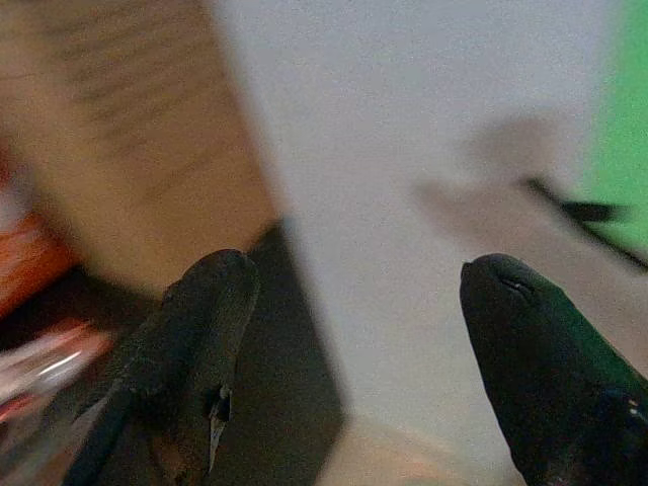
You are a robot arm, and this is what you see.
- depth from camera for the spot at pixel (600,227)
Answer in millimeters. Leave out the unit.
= 314
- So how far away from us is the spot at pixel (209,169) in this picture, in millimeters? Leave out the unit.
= 402
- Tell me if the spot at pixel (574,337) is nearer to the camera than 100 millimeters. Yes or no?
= yes
